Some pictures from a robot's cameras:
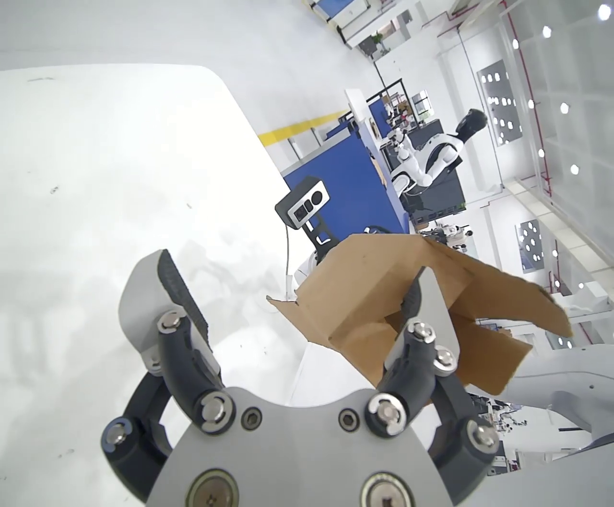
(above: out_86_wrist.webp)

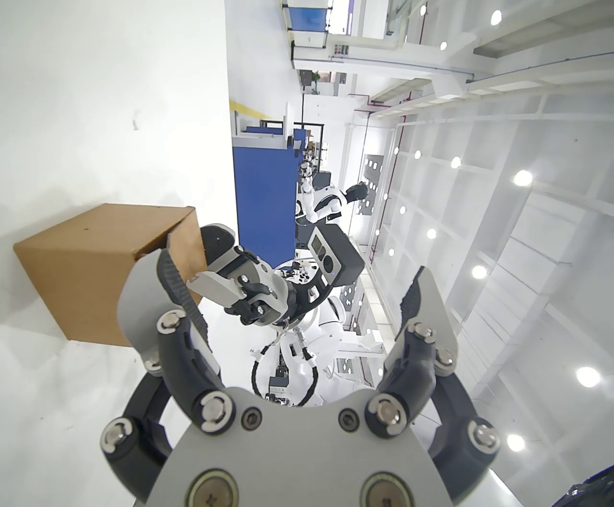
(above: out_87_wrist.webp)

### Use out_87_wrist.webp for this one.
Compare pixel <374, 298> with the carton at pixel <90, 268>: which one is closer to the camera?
Looks like the carton at pixel <90, 268>.

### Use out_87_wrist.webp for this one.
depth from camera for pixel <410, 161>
It's 253.2 inches away.

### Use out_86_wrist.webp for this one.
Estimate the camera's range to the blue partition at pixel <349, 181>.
40.7 inches.

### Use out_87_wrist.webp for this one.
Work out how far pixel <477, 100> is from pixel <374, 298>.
My estimate is 221.7 inches.

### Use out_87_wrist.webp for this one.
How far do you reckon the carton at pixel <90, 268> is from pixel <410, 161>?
approx 301.1 inches

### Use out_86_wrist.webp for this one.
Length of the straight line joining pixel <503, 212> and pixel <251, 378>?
It's about 286.3 inches.

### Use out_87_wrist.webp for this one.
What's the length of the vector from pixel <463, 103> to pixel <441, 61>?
42.1 inches or so.

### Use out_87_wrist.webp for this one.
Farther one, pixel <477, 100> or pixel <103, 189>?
My answer is pixel <477, 100>.

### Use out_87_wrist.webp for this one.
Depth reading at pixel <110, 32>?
Roughly 6.6 inches from the viewpoint.

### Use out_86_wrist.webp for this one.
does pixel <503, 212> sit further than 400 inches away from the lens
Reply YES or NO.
NO

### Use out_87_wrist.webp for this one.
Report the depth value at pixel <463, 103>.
The camera is 191.6 inches from pixel <463, 103>.

